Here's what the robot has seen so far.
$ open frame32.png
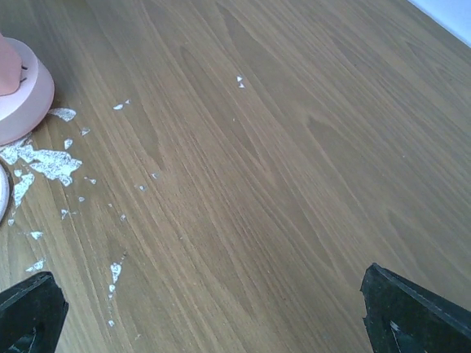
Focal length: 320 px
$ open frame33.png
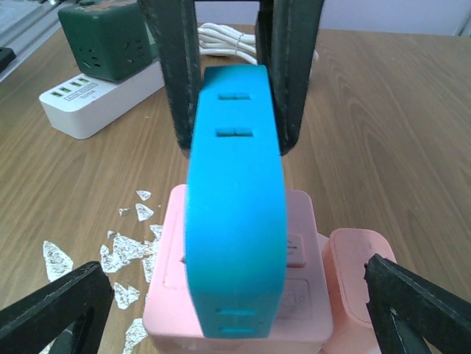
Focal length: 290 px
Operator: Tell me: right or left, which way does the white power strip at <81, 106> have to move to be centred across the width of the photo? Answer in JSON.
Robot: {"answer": "right"}
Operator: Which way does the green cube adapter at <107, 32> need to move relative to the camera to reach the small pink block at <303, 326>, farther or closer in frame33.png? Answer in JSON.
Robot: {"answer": "closer"}
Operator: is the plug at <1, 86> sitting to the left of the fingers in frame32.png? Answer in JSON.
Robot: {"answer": true}
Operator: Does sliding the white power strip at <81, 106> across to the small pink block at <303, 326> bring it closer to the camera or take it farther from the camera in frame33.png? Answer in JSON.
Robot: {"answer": "closer"}
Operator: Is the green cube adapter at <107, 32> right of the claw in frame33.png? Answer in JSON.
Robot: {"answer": false}
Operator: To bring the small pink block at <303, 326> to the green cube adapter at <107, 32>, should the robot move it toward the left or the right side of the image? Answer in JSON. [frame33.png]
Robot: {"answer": "left"}
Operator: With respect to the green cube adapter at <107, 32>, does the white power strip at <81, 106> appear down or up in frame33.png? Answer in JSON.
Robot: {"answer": "down"}
